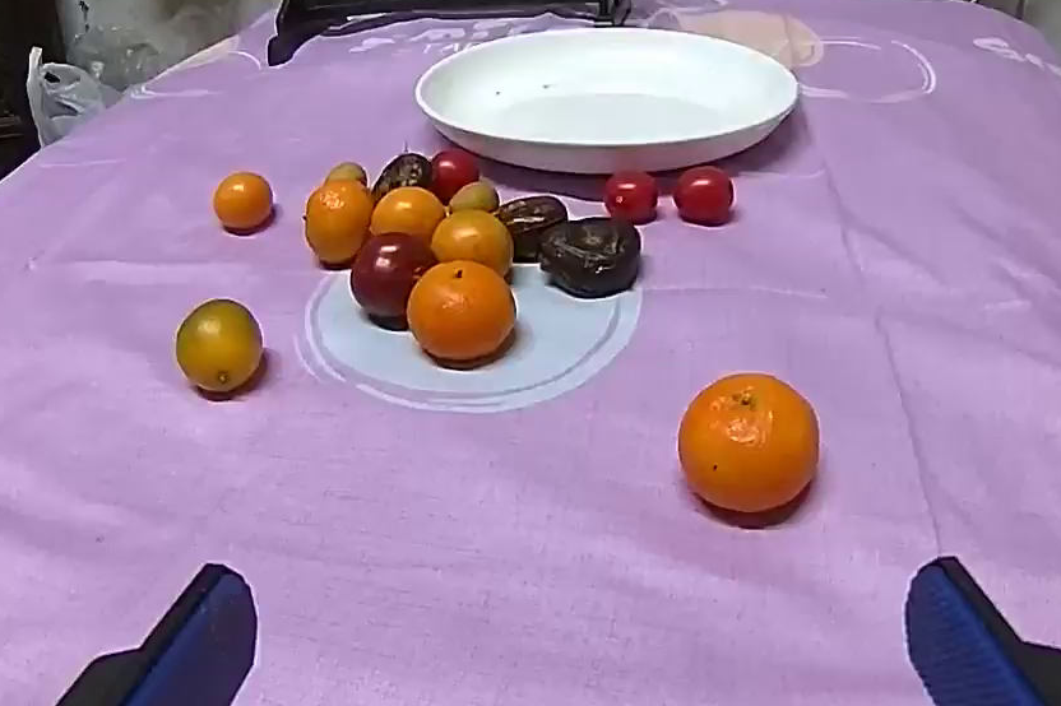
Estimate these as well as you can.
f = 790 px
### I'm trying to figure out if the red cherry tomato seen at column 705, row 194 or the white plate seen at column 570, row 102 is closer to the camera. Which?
the red cherry tomato

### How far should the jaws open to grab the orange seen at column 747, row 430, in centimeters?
4.4 cm

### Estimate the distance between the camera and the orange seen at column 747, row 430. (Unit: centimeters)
23.5 cm

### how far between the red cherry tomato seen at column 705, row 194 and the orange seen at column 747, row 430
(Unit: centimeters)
19.4 cm

